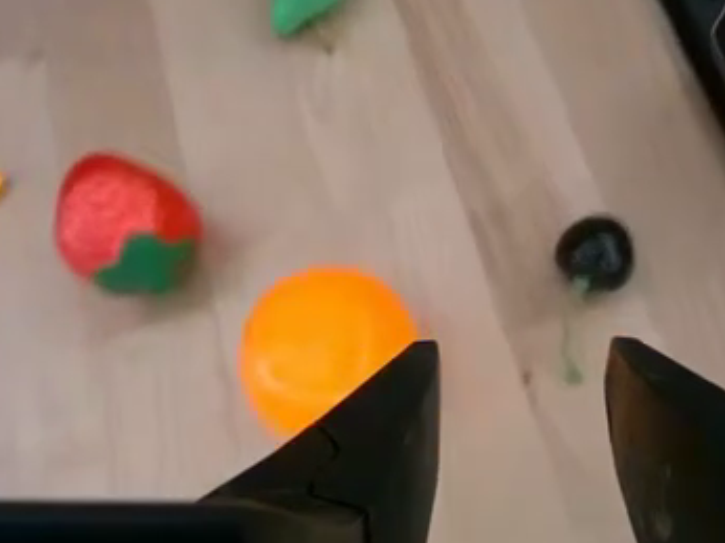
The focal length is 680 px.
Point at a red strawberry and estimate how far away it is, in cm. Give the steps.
Pixel: (128, 219)
Edges: (101, 287), (148, 168)
Size in the image = sqrt((148 - 101)^2 + (287 - 168)^2) = 128 px
Actual size: about 3.9 cm
Distance from the camera = focal length * actual size / size in the image = 680 * 3.9 / 128 = 20.7 cm
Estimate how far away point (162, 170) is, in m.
0.25
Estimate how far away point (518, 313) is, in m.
0.23
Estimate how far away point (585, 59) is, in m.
0.26
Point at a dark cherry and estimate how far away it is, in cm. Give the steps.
Pixel: (594, 252)
Edges: (556, 253), (631, 253)
Size in the image = 631 - 556 = 75 px
Actual size: about 2.4 cm
Distance from the camera = focal length * actual size / size in the image = 680 * 2.4 / 75 = 21.8 cm
